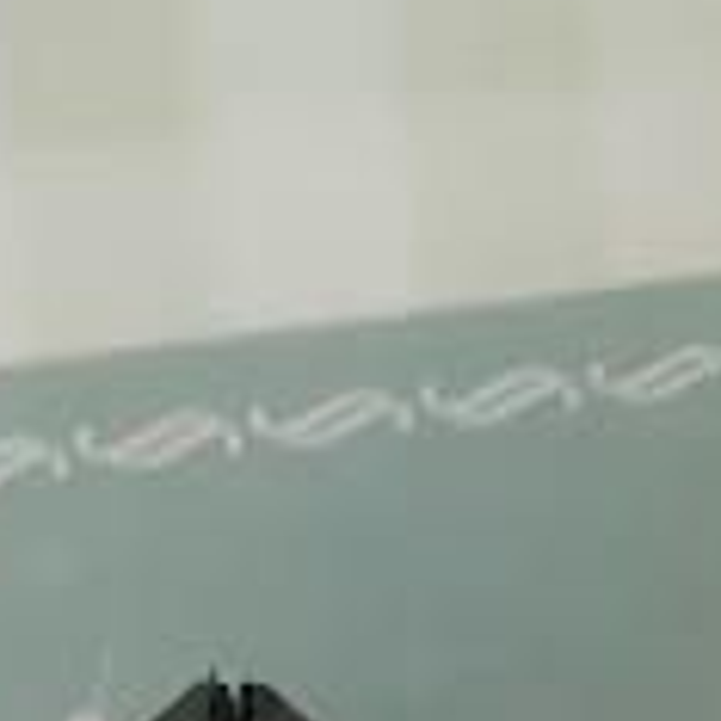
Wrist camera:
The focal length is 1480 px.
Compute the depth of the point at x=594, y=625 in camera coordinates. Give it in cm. 30.7 centimetres.
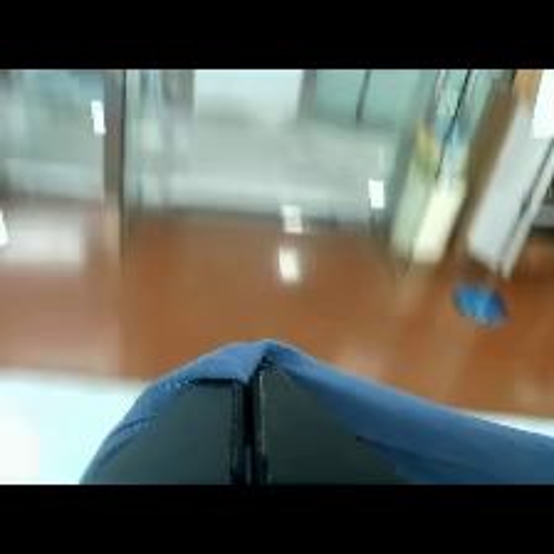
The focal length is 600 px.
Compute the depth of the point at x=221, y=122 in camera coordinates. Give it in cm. 175.9 centimetres.
